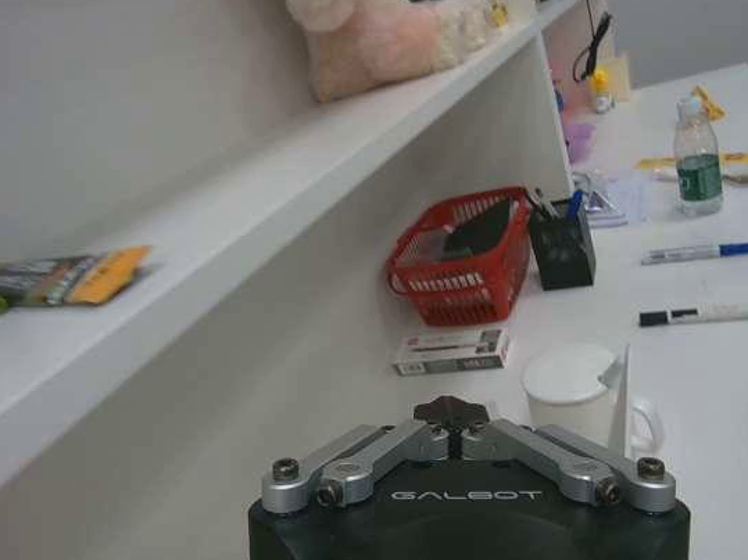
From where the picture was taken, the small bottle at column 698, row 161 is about 79.7 centimetres away.
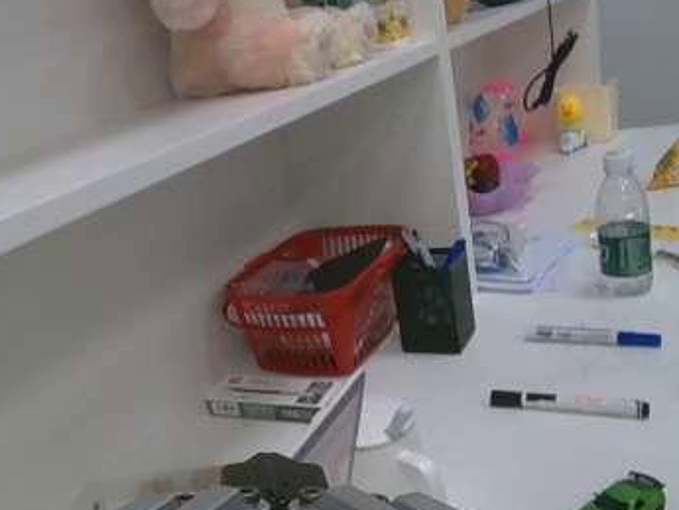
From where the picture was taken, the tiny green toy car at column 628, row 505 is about 57.5 centimetres away.
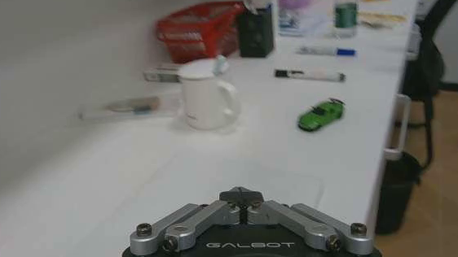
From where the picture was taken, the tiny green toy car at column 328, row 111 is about 49.5 centimetres away.
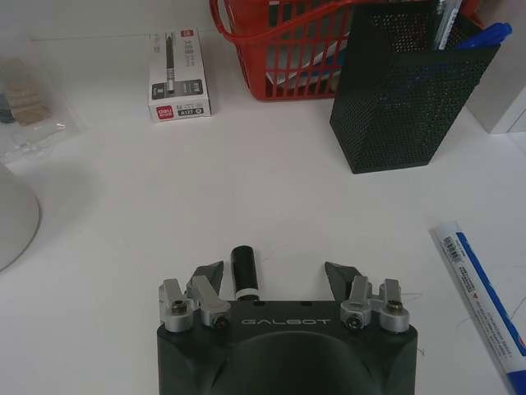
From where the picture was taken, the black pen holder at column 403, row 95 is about 22.1 centimetres away.
